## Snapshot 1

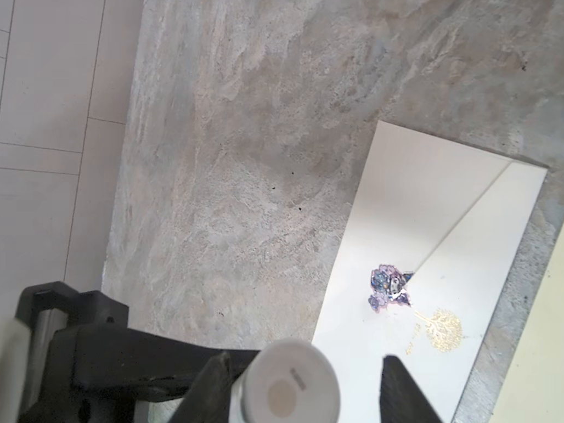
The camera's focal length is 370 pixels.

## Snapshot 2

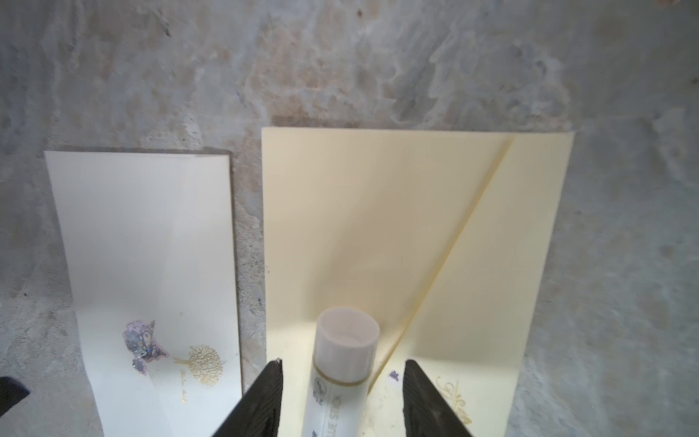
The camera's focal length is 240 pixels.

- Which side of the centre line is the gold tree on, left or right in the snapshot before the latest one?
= right
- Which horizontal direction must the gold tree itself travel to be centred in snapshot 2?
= right
